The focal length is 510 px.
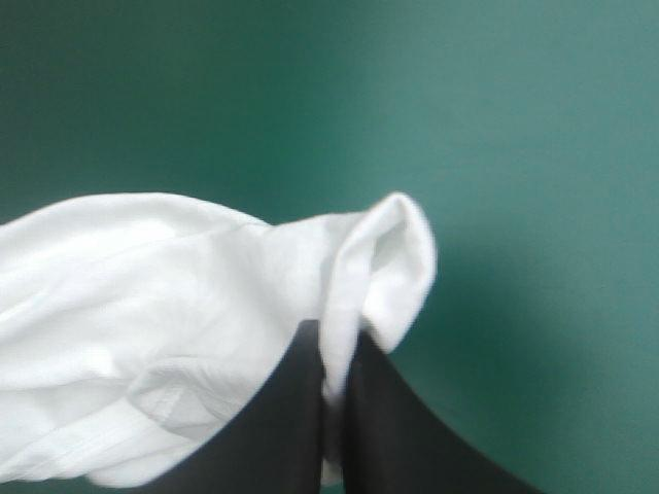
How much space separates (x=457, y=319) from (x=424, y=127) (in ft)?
0.264

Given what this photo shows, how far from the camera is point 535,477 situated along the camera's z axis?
0.195m

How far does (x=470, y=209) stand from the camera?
8.14 inches

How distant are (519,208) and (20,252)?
200mm

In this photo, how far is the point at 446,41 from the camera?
0.689 ft

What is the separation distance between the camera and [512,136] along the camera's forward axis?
0.202 metres

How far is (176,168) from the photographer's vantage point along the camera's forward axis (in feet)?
0.810

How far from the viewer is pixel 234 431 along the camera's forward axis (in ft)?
0.243

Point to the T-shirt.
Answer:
[381, 257]

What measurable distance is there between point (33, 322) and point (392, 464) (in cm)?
18.0

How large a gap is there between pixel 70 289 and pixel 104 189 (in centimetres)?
7.7

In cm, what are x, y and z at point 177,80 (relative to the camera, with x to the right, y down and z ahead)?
(-7.3, -6.9, 24.7)

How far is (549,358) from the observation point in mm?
197

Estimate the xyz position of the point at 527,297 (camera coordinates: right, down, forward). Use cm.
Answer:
(7.8, 2.9, 20.0)

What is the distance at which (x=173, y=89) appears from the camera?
248mm

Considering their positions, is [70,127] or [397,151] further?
[70,127]

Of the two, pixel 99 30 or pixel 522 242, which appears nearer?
pixel 522 242
